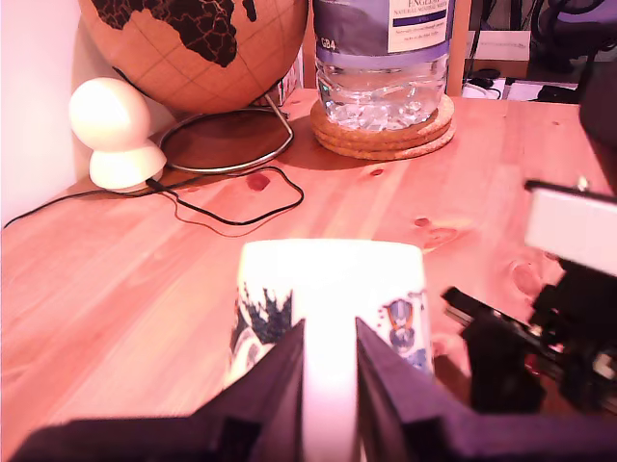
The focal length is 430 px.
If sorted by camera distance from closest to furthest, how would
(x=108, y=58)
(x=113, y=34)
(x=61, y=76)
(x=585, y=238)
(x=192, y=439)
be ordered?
(x=192, y=439) → (x=585, y=238) → (x=113, y=34) → (x=108, y=58) → (x=61, y=76)

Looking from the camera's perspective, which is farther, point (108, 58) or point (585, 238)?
point (108, 58)

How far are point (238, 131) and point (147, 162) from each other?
161 mm

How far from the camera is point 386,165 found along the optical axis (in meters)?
0.519

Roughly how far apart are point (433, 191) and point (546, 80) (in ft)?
6.633

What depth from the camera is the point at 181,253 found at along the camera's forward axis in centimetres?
41.1

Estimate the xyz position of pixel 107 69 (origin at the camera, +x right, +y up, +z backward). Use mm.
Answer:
(-261, 210, -540)

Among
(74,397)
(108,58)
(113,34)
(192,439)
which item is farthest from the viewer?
(108,58)

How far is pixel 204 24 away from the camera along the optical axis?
0.413 m

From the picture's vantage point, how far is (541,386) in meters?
0.233

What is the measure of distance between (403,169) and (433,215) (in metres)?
0.096

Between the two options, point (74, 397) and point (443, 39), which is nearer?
point (74, 397)

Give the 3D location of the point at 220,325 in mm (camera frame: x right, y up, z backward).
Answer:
(-76, -67, -335)

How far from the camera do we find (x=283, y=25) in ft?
1.500

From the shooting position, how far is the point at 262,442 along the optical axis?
0.255ft

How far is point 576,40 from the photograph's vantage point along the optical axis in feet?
6.255

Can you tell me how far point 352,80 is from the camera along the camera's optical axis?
483 mm

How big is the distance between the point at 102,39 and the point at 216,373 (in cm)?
35.8

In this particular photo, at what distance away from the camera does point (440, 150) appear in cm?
53.8

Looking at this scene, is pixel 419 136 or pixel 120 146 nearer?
pixel 120 146

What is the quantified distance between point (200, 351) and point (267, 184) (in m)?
0.240

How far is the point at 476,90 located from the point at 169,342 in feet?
5.269

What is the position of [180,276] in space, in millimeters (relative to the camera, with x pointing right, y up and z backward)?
(-122, -33, -385)
